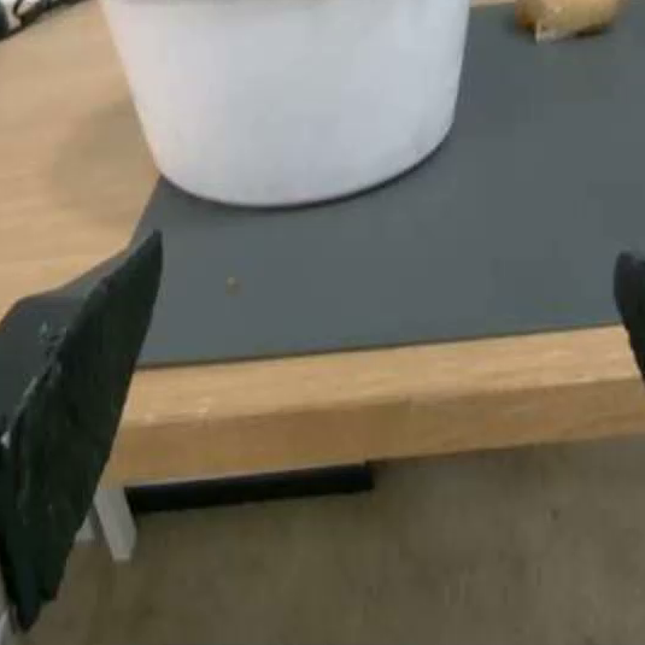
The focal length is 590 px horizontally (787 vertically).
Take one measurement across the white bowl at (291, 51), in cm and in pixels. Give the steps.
Real size ≈ 17.1 cm
Edge pixels: (128, 79), (467, 21)
Apparent size = √((467 − 128)² + (79 − 21)²) = 344 px
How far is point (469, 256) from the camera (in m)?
0.25
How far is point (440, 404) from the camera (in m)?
0.21
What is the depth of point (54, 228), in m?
0.31
